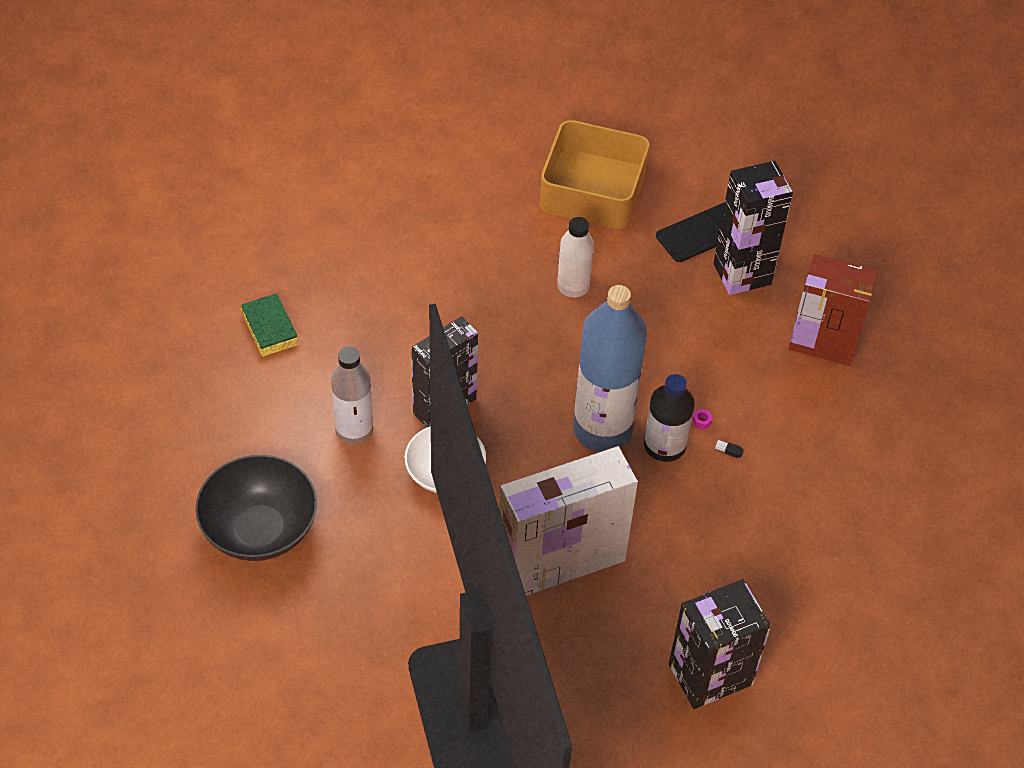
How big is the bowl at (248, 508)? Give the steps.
True span ≈ 16.7 cm
Endpoints: (195, 508), (316, 508)
Span in the image = 316 − 195 = 121 px
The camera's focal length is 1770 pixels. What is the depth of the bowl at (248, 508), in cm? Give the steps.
Distance = focal length × true span ÷ span in the image = 1770 × 16.7 ÷ 121 = 244.3 cm
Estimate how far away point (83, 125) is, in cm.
294.1
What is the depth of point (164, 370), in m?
2.647
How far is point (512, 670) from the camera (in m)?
2.003
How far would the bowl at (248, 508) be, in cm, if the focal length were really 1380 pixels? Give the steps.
Distance = focal length × true span ÷ span in the image = 1380 × 16.7 ÷ 121 = 190.5 cm
